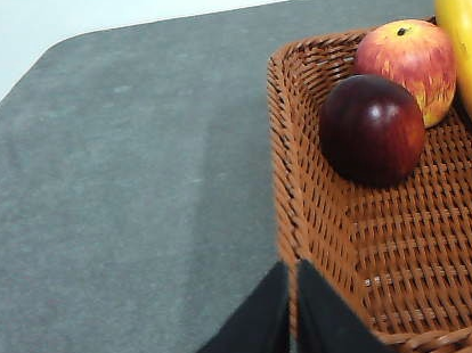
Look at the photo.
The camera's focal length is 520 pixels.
Width of the dark red-purple fruit please.
[1] 4.4 inches [2] 2.5 inches
Answer:
[2] 2.5 inches
Estimate the real-world distance between the red-yellow apple at (x=407, y=51) and the dark red-purple fruit at (x=372, y=125).
[1] 5.6 inches [2] 26.5 inches [3] 12.1 inches [4] 2.6 inches
Answer:
[4] 2.6 inches
how far away is the dark red-purple fruit from the camera in this shot
[1] 11.7 inches [2] 18.6 inches
Answer:
[1] 11.7 inches
